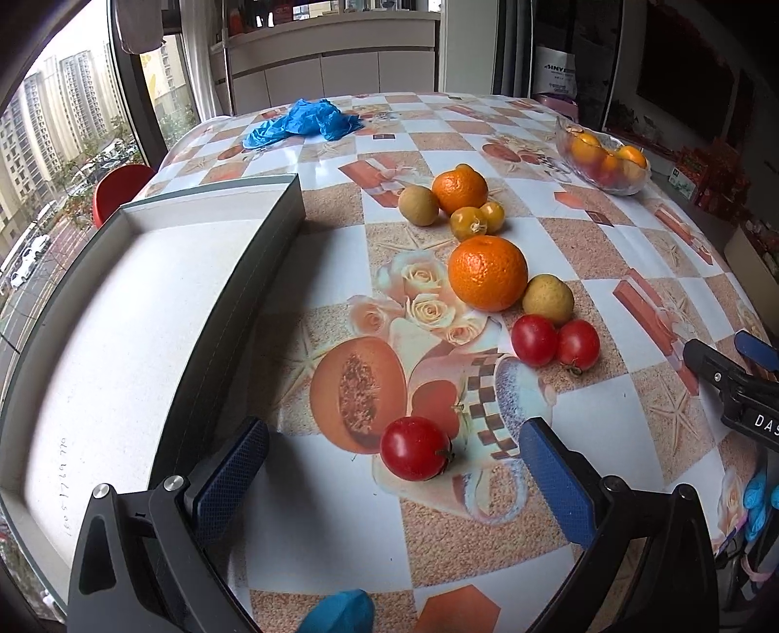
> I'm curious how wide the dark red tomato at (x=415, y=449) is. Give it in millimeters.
23 mm, roughly.
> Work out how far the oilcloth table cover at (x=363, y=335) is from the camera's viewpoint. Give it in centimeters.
That's 14.0 cm.
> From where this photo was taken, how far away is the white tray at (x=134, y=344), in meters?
0.134 m, roughly.
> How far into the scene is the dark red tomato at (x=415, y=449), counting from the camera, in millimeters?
Around 92 mm.
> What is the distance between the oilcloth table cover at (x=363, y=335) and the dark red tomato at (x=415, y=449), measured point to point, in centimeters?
6.4 cm or so.
